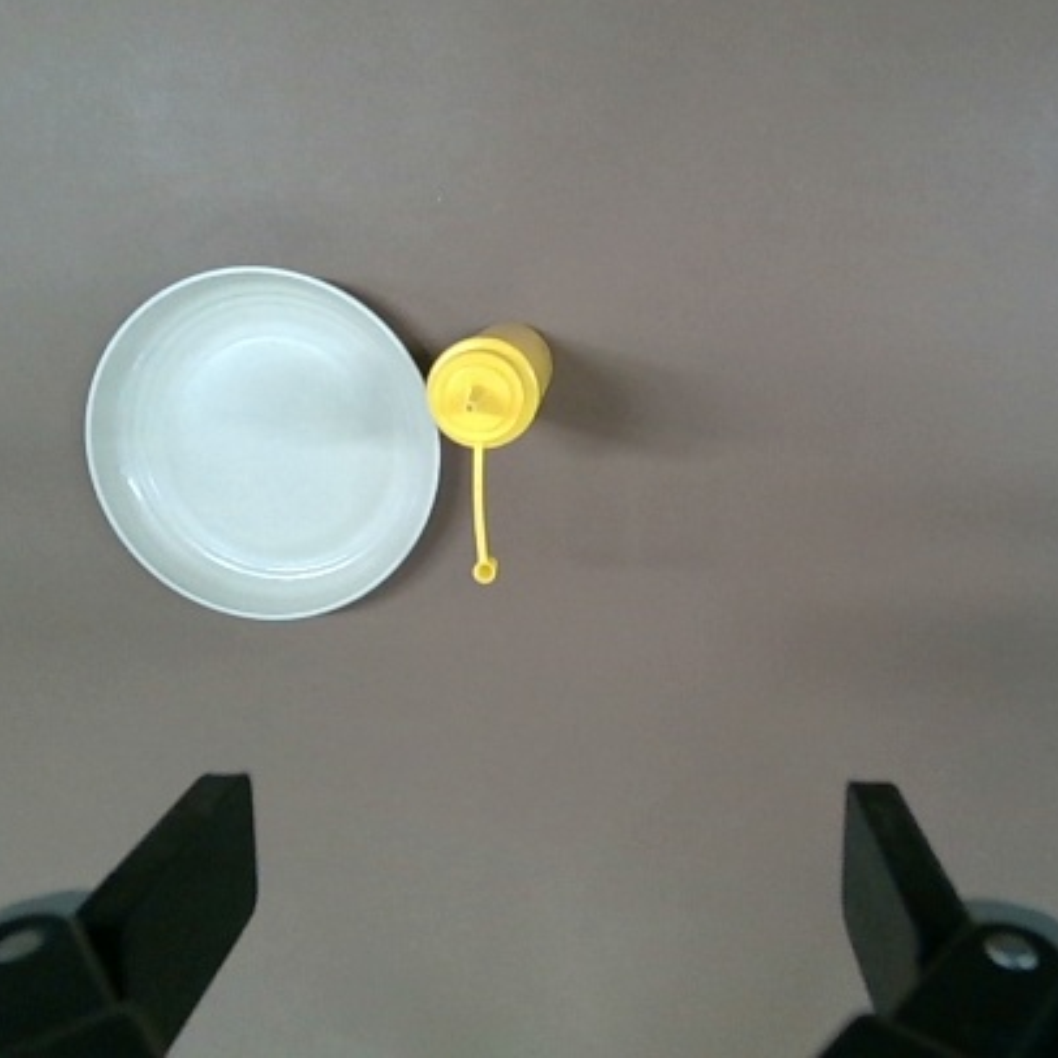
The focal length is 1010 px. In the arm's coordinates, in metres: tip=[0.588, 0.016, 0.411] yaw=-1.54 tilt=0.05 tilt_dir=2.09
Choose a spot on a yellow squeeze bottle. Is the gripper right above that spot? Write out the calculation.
Yellow squeeze bottle: pixel (488, 381)
Going straight down, the gripper lands at: (630, 442)
Error right in the picture ≈ -0.054 m
Error up in the picture ≈ 0.048 m
Picture right, in the arm's axes = (cos(yaw), sin(yaw)) = (cos(-1.54), sin(-1.54)) = (0.031, -1.000)
Picture up, in the arm's axes = (-sin(yaw), cos(yaw)) = (1.000, 0.031)
Move = error right * picture right + error up * picture up = -0.054 * (0.031, -1.000) + 0.048 * (1.000, 0.031) = (0.046, 0.055) m
New position = tip + move = (0.588, 0.016) + (0.046, 0.055) = (0.634, 0.071) m
Length of the move = sqrt(0.046^2 + 0.055^2) = 0.072 m
Lined up (within 0.02 m)? 0.072 >= 0.02, so no
